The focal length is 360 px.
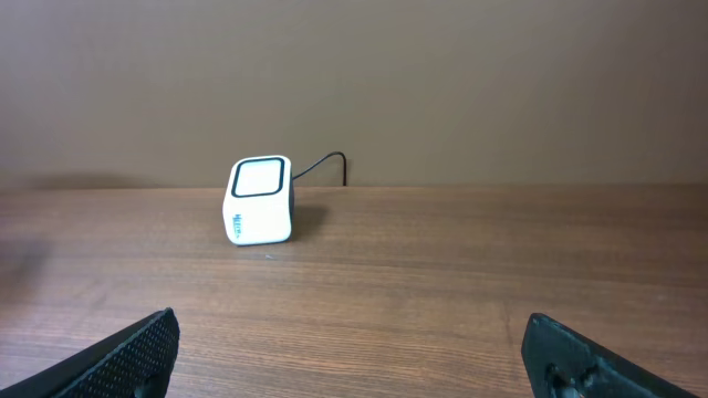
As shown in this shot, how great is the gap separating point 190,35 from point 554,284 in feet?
2.052

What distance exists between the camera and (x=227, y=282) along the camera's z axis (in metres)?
0.423

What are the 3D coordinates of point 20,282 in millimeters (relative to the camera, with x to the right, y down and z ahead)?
(-427, 110, 460)

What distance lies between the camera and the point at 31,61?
651 mm

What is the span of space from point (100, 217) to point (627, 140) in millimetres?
868

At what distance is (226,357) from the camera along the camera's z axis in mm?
322

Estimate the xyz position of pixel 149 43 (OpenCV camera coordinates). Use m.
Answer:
(-0.336, -0.259, 0.596)

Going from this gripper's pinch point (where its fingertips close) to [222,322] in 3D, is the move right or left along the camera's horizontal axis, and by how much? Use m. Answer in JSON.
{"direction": "left", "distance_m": 0.130}

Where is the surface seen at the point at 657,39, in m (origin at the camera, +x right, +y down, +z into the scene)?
(0.407, -0.210, 0.472)

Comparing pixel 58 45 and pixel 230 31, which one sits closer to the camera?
pixel 230 31

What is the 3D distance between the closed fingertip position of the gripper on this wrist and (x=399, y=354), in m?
0.242

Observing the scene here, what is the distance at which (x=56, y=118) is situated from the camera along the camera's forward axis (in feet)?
2.295

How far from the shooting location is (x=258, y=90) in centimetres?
60.0

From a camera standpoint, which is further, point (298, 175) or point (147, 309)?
point (298, 175)

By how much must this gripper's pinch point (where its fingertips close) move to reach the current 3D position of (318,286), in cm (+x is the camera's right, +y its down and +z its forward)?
(-3.6, 6.5, 30.8)

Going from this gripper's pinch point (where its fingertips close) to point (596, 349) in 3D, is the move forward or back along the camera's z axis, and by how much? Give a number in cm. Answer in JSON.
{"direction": "back", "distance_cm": 2.4}

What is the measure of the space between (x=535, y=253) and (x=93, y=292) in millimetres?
532

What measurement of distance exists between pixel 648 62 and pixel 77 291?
799 millimetres

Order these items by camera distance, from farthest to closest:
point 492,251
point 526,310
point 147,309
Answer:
point 492,251, point 147,309, point 526,310

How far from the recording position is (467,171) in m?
0.604

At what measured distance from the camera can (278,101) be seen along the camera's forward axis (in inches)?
23.75

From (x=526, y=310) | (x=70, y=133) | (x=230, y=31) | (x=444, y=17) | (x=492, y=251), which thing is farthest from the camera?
(x=70, y=133)

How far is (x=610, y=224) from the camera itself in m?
0.466

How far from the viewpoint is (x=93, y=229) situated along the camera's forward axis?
583 millimetres

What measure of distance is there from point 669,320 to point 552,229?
0.165 m

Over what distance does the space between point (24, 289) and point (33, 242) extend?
5.75 inches

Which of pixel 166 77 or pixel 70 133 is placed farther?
pixel 70 133
